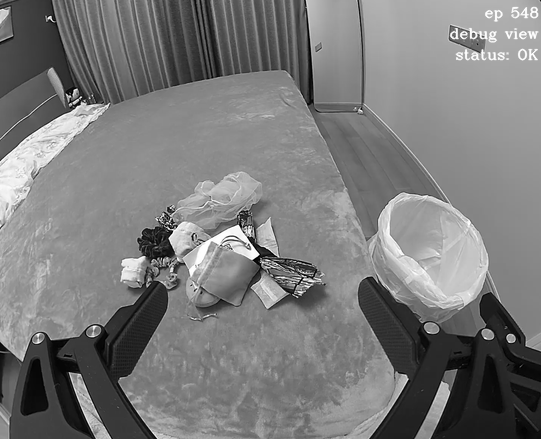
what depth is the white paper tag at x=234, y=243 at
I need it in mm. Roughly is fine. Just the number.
370
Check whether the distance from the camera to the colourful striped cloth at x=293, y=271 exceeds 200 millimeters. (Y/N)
Y.
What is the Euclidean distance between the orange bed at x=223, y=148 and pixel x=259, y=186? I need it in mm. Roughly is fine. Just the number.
279
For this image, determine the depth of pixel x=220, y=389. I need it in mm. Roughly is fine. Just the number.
252
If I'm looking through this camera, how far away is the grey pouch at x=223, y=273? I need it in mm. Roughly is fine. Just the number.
335
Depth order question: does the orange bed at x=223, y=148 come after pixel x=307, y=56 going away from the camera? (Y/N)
N.
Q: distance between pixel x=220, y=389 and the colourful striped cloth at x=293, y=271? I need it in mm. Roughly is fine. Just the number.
205
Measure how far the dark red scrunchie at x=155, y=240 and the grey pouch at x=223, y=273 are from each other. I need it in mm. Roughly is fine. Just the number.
189
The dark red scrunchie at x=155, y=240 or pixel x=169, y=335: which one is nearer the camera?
pixel x=169, y=335
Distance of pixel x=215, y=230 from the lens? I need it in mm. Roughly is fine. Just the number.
458
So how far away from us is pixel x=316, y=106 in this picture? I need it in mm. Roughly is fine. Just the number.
1969
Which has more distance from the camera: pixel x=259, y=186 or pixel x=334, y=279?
pixel x=259, y=186
